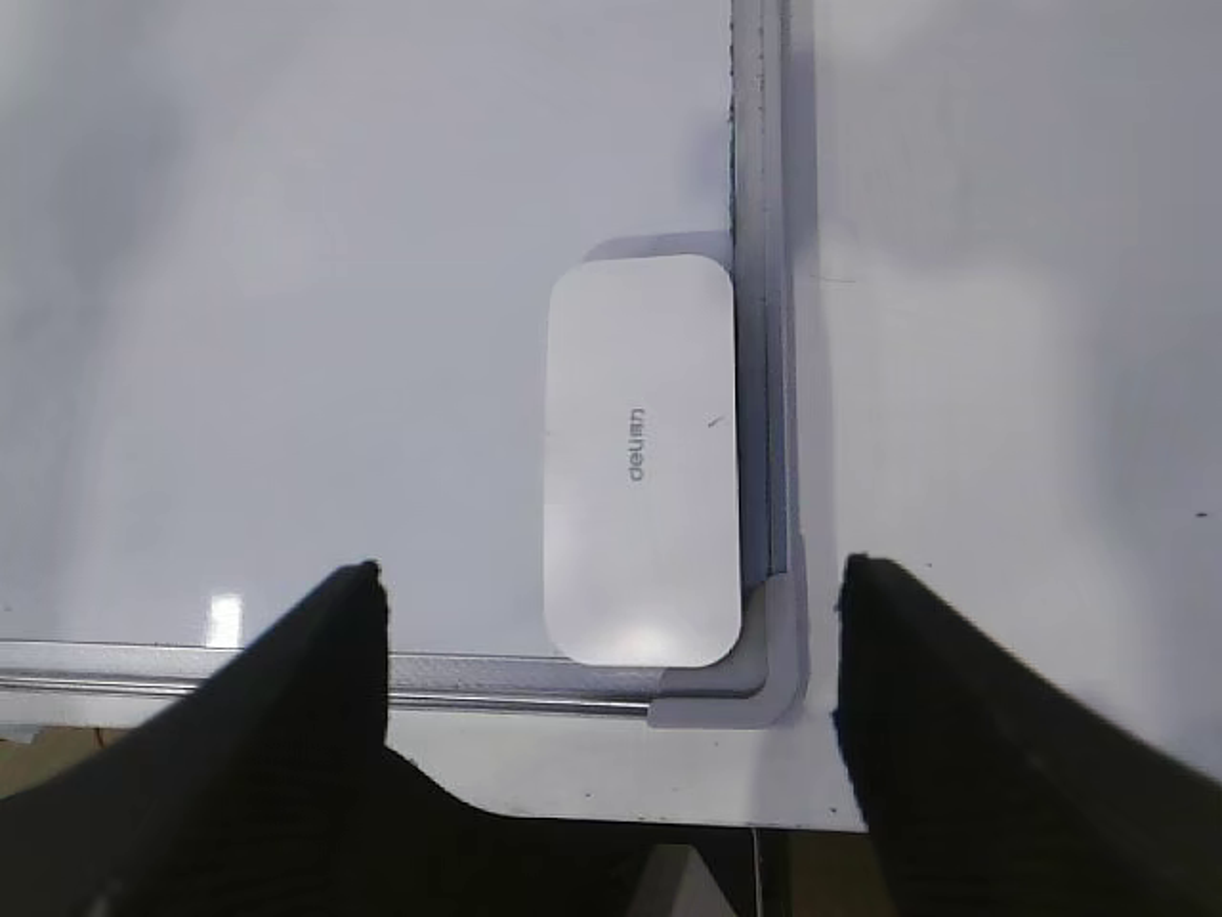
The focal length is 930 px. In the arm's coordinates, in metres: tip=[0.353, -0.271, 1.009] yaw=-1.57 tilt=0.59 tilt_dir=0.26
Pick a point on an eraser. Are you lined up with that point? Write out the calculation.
Eraser: at (642, 459)
Where the gripper would land: (689, 583)
Error right in the picture ≈ -0.013 m
Error up in the picture ≈ 0.038 m
Picture right, in the arm's axes = (cos(yaw), sin(yaw)) = (cos(-1.57), sin(-1.57)) = (0.001, -1.000)
Picture up, in the arm's axes = (-sin(yaw), cos(yaw)) = (1.000, 0.001)
Move = error right × picture right + error up × picture up = -0.013 × (0.001, -1.000) + 0.038 × (1.000, 0.001) = (0.038, 0.013) m
Goal = tip + move = (0.353, -0.271) + (0.038, 0.013) = (0.391, -0.258) m
Length of the move = √(0.038² + 0.013²) = 0.040 m
Lined up (within 0.02 m)? 0.040 ≥ 0.02, so no
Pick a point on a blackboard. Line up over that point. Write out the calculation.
Blackboard: at (287, 247)
Where the gripper would land: (689, 583)
Error right in the picture ≈ -0.160 m
Error up in the picture ≈ 0.131 m
Picture right, in the arm's axes = (cos(yaw), sin(yaw)) = (cos(-1.57), sin(-1.57)) = (0.001, -1.000)
Picture up, in the arm's axes = (-sin(yaw), cos(yaw)) = (1.000, 0.001)
Move = error right × picture right + error up × picture up = -0.160 × (0.001, -1.000) + 0.131 × (1.000, 0.001) = (0.131, 0.160) m
Goal = tip + move = (0.353, -0.271) + (0.131, 0.160) = (0.484, -0.111) m
Length of the move = √(0.131² + 0.160²) = 0.207 m
Lined up before the move (within 0.02 m)? 0.207 ≥ 0.02, so no
